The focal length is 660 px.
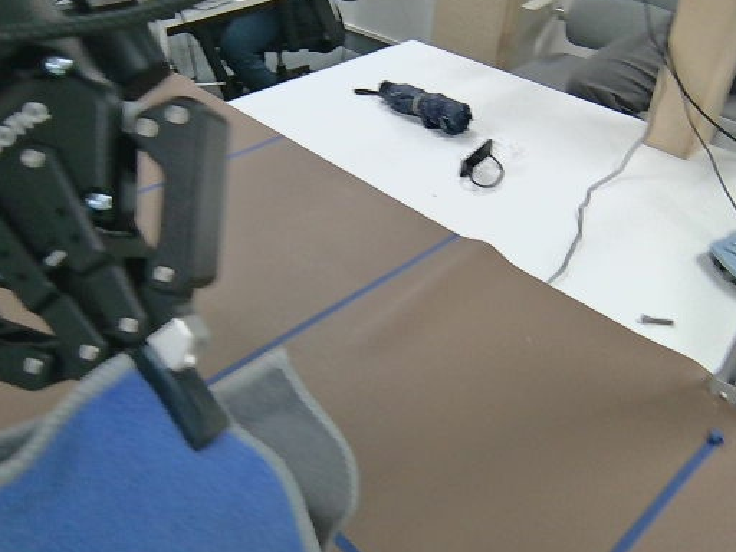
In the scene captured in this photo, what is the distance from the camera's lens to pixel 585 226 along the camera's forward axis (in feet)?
3.474

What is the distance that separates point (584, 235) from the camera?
1042mm

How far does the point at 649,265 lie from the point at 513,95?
0.614 meters

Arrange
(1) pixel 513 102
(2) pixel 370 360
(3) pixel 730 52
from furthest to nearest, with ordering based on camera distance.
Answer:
(1) pixel 513 102 > (3) pixel 730 52 > (2) pixel 370 360

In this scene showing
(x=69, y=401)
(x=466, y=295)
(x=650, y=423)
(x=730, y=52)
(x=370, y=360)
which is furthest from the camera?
(x=730, y=52)

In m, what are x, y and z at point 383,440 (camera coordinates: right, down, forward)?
(0.014, 0.157, 0.630)

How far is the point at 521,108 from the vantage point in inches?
54.98

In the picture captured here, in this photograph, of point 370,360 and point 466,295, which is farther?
point 466,295

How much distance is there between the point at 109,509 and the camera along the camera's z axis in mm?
247

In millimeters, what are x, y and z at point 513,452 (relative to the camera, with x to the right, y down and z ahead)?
(135, 163, 610)

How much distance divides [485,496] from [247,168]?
2.179 ft

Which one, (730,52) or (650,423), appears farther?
(730,52)

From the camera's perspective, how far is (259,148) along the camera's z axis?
1100mm

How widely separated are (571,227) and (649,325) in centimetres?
24.0

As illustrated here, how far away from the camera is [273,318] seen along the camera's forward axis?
2.544 ft

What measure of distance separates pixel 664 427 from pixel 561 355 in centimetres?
12.5

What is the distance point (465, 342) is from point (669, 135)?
761 mm

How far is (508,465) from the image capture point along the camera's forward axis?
600 millimetres

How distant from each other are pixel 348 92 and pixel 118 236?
1325 millimetres

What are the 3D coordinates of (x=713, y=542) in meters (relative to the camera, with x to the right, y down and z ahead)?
(0.280, 0.216, 0.529)

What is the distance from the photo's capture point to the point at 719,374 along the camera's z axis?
65.3cm

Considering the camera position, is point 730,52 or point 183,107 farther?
point 730,52

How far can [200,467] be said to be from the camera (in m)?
0.247
